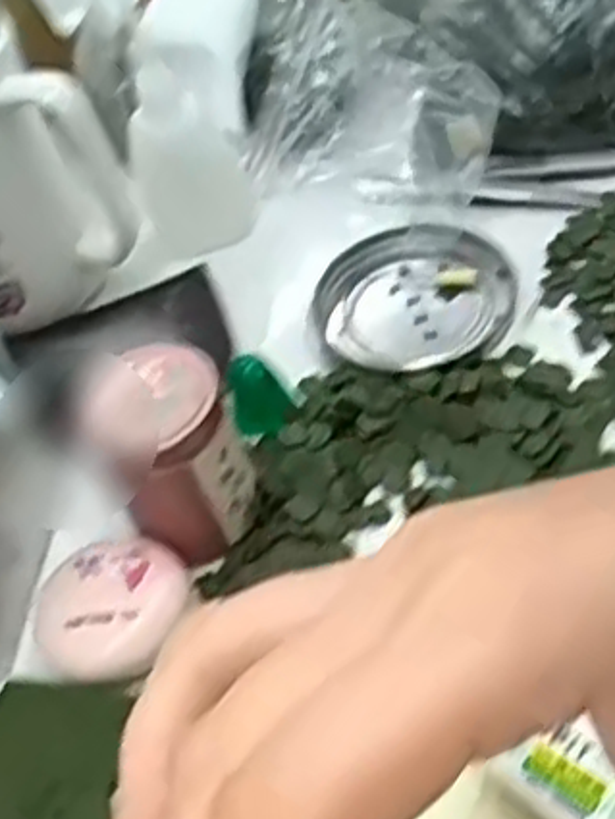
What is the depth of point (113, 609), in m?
0.35
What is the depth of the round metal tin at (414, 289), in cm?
44.6
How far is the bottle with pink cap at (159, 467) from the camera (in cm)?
36.2
